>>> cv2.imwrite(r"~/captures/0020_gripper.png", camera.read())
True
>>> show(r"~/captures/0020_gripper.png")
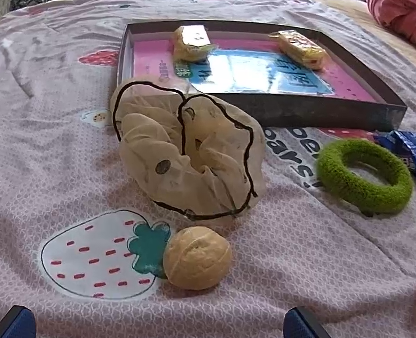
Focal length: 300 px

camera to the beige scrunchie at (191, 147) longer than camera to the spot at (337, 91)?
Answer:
No
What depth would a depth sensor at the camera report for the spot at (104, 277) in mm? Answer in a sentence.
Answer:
From where the picture was taken, the spot at (104, 277) is about 139 mm away.
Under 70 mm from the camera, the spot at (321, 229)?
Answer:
No
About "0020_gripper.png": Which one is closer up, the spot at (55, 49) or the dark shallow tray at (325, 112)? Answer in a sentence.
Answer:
Looking at the spot at (55, 49) and the dark shallow tray at (325, 112), the camera sits closer to the dark shallow tray at (325, 112).
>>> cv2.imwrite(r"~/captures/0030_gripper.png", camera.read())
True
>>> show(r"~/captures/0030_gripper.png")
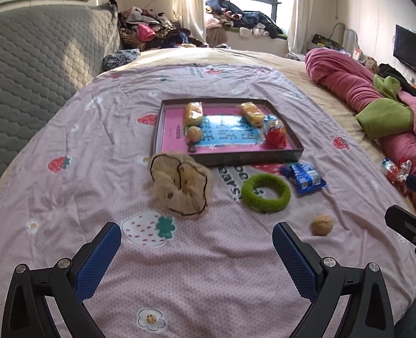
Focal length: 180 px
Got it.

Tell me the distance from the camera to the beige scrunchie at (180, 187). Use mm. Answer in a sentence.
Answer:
Along the camera's viewing axis, the beige scrunchie at (180, 187) is 268 mm out.
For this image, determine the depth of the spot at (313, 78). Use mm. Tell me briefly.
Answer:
The scene depth at the spot at (313, 78) is 819 mm.
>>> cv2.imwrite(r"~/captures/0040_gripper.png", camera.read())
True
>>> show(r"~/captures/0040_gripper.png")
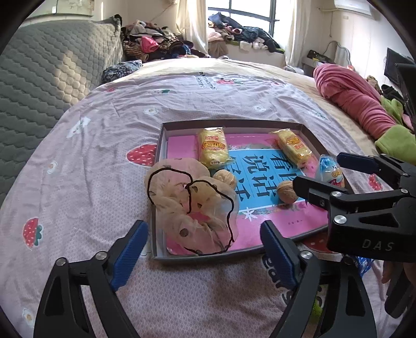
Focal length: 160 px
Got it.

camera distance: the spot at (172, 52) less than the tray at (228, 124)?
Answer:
No
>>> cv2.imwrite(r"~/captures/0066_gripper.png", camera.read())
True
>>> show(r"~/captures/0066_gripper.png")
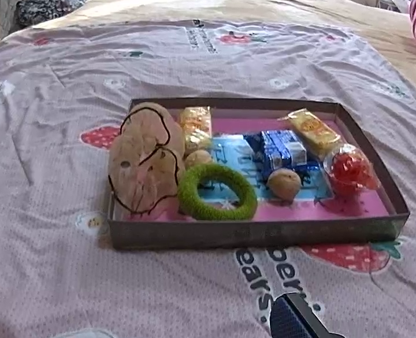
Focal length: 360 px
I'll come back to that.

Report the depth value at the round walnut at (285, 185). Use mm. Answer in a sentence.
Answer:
From the viewpoint of this photo, the round walnut at (285, 185) is 361 mm away.
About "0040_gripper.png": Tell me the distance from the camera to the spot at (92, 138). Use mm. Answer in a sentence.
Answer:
The camera sees the spot at (92, 138) at a depth of 288 mm.
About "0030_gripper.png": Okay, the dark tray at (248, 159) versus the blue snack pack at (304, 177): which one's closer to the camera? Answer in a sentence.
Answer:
In the depth comparison of the dark tray at (248, 159) and the blue snack pack at (304, 177), the closer one is the blue snack pack.
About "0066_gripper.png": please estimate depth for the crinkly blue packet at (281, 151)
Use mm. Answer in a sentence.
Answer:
The camera is separated from the crinkly blue packet at (281, 151) by 400 mm.
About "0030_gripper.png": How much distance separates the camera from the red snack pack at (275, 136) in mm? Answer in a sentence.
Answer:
The depth of the red snack pack at (275, 136) is 357 mm.
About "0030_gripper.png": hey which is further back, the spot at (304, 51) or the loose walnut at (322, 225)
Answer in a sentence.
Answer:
Of the spot at (304, 51) and the loose walnut at (322, 225), the one sitting further away is the spot at (304, 51).
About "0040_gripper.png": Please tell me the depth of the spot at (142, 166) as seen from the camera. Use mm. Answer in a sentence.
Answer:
The image puts the spot at (142, 166) at a depth of 243 mm.
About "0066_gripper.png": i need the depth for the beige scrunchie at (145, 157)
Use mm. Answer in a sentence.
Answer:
Seen from the camera, the beige scrunchie at (145, 157) lies at a depth of 340 mm.
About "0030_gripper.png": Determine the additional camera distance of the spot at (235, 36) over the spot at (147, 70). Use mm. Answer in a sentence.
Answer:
How much farther the spot at (235, 36) is than the spot at (147, 70) from the camera: 1482 mm.
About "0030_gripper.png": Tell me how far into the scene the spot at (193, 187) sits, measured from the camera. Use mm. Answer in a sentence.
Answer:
In camera coordinates, the spot at (193, 187) has a depth of 260 mm.
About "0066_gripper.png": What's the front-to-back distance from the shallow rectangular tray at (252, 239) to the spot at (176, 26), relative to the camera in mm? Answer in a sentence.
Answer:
The range offset of the spot at (176, 26) beyond the shallow rectangular tray at (252, 239) is 534 mm.
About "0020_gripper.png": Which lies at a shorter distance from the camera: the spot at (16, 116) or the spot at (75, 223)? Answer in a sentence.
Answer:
Of the spot at (16, 116) and the spot at (75, 223), the one in front from the camera's view is the spot at (75, 223).
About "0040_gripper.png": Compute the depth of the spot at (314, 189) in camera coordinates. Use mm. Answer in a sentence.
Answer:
Looking through the camera, the spot at (314, 189) is about 104 mm away.
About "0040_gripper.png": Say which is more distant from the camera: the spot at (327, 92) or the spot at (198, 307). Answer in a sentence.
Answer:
From the camera's viewpoint, the farther of the spot at (327, 92) and the spot at (198, 307) is the spot at (327, 92).
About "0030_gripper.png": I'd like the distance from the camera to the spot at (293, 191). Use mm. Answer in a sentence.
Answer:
The spot at (293, 191) lies at roughly 292 mm from the camera.
